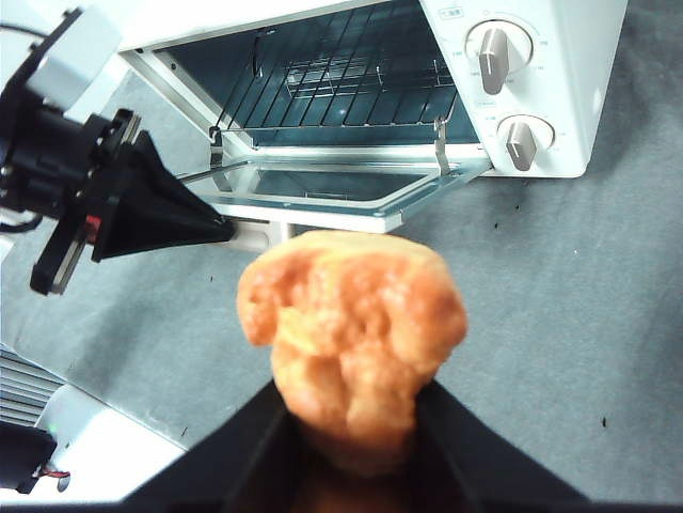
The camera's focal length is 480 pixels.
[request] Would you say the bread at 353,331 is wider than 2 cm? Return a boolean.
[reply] True
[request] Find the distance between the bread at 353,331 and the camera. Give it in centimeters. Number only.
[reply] 8.7
